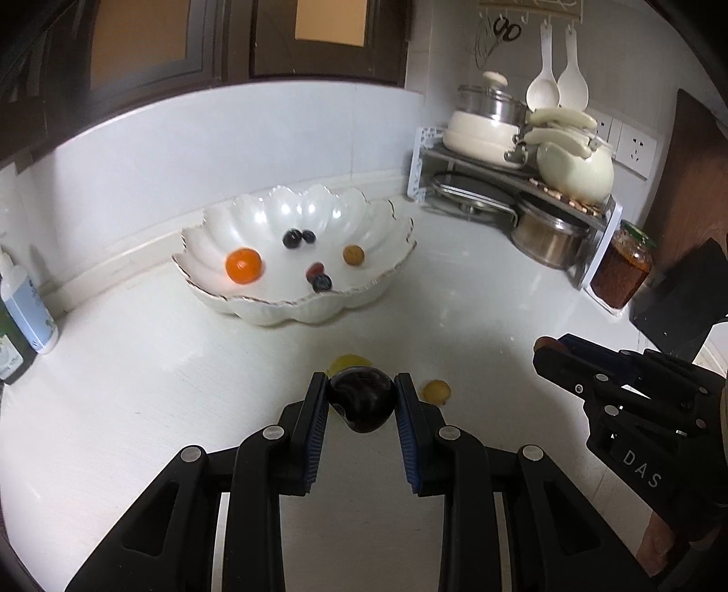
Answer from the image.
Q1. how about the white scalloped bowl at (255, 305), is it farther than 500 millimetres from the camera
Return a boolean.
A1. false

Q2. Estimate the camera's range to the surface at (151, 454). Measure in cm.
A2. Roughly 15.8 centimetres from the viewpoint.

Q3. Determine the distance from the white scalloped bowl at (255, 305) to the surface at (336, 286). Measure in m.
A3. Just about 0.126 metres.

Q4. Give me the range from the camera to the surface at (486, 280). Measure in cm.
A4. Depth: 36.6 centimetres.

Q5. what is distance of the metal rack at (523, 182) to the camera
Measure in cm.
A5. Looks like 36.8 centimetres.

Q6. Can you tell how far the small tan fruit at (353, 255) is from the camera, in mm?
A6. I'd say 340 millimetres.

